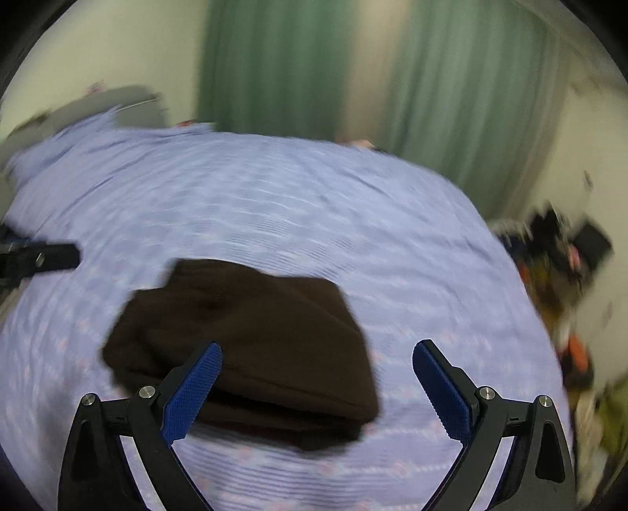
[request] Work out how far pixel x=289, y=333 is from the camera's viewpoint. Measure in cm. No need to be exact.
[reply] 21 cm
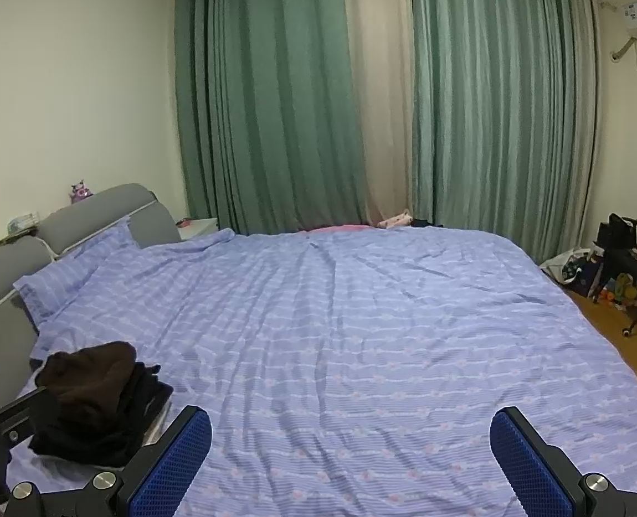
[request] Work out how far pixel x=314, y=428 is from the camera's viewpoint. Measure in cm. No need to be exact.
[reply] 62 cm
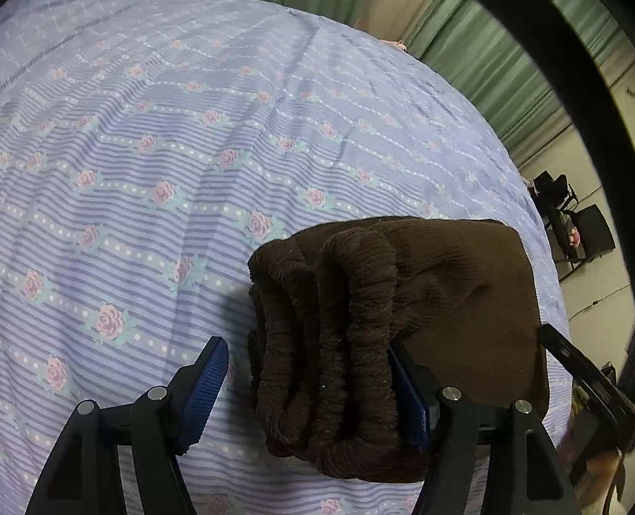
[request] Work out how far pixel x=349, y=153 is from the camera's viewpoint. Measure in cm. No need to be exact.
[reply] 28 cm
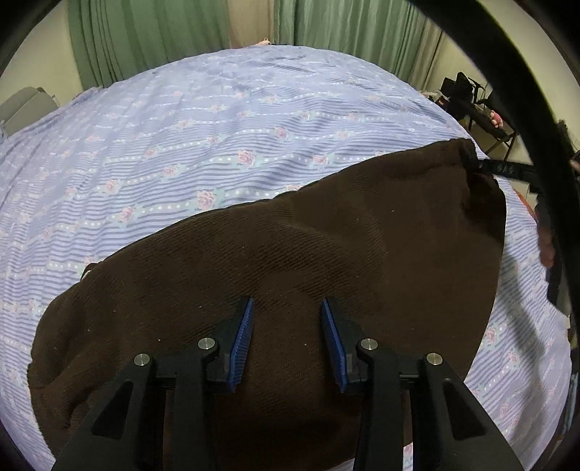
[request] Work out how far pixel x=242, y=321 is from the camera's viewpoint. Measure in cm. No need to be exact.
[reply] 9 cm
